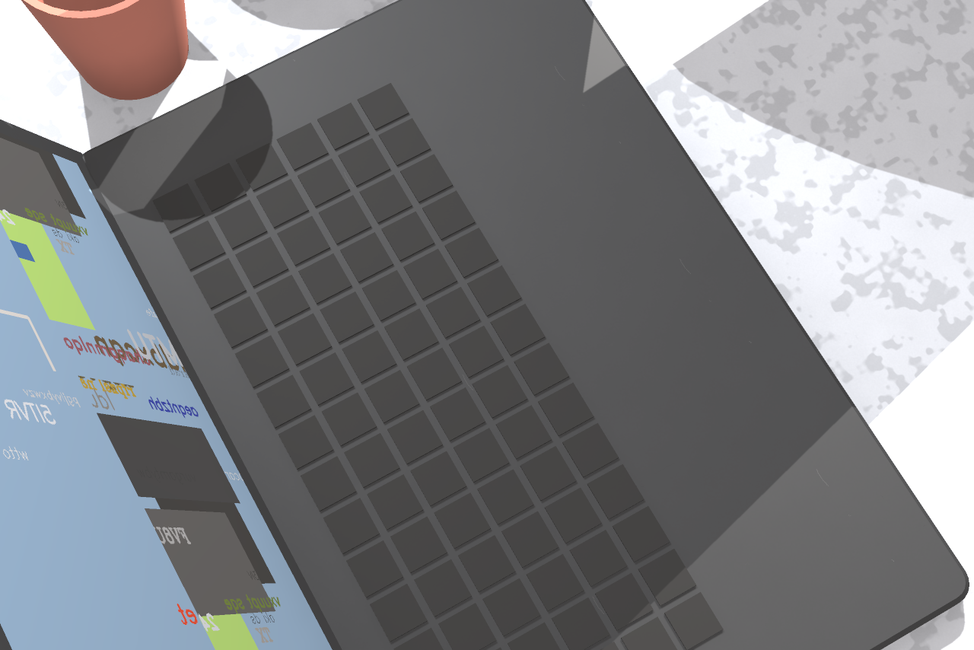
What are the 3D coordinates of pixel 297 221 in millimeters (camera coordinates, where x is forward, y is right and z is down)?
(660, -77, -42)

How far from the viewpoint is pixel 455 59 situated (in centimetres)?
68.6

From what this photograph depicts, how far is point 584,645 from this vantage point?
0.602 m

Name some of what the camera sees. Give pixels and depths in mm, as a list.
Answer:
- laptop (425,374): 637 mm

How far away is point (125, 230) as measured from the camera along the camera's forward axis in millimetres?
659

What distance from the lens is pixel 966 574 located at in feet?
2.015

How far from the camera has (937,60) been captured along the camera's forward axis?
0.700 meters

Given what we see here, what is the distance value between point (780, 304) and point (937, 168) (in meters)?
0.099

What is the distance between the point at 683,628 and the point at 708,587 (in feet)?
0.060

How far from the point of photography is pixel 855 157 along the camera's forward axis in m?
0.684

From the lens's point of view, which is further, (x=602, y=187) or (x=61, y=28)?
(x=602, y=187)

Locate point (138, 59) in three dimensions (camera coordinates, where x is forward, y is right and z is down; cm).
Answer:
(65.5, -14.2, -10.8)

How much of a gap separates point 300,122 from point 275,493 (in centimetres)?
15.9

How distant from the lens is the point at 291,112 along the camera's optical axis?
677mm

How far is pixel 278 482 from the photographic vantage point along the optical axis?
0.623 meters

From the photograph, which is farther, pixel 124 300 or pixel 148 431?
pixel 124 300

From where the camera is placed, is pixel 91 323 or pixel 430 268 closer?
pixel 91 323

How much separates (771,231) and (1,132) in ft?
1.019
